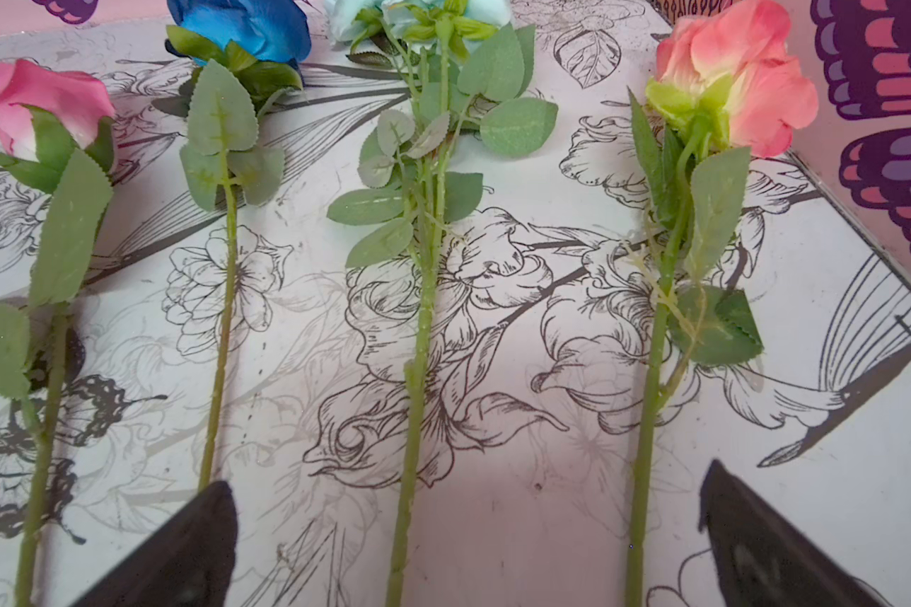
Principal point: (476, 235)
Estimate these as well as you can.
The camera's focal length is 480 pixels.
Determine the vector, in centimetres, from the camera's origin to the blue rose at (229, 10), with components along x right, y down, z forward.
=> [-12.4, -10.8, 24.7]
